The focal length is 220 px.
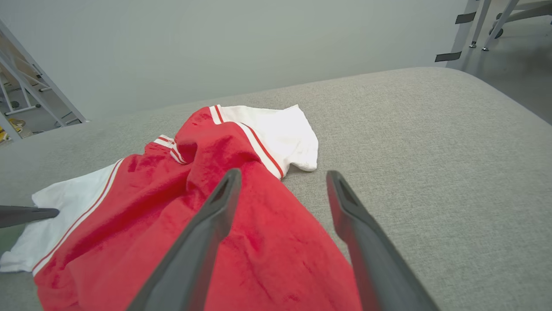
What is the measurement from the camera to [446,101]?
0.306m

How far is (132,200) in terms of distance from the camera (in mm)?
213

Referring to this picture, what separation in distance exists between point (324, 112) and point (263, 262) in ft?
0.775

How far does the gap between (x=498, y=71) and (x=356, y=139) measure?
1.678 metres

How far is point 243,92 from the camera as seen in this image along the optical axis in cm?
65.3

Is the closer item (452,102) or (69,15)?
(452,102)

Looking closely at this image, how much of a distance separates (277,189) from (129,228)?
16.0 cm

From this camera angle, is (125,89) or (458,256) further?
(125,89)

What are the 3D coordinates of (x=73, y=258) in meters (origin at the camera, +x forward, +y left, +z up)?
(0.198, 0.197, -0.100)

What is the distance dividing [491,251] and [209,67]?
0.657m

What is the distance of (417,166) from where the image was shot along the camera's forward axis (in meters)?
0.226

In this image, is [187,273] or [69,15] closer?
[187,273]

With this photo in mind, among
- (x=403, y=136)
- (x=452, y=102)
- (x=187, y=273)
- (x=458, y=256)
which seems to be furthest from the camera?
(x=452, y=102)

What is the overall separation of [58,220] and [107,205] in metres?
0.075

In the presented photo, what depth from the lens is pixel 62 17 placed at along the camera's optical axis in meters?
0.512

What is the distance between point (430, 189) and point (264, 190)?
0.527 ft

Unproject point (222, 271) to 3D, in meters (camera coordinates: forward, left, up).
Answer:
(0.157, 0.040, -0.086)

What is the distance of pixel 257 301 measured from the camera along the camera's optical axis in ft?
0.457

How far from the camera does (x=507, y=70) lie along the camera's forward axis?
1243mm

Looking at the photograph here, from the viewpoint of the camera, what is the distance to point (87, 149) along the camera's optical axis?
354mm

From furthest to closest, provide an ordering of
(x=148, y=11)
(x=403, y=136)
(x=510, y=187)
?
(x=148, y=11) > (x=403, y=136) > (x=510, y=187)

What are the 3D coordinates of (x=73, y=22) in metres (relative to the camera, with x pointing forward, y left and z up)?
(0.521, 0.522, 0.344)

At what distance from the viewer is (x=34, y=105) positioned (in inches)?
69.57
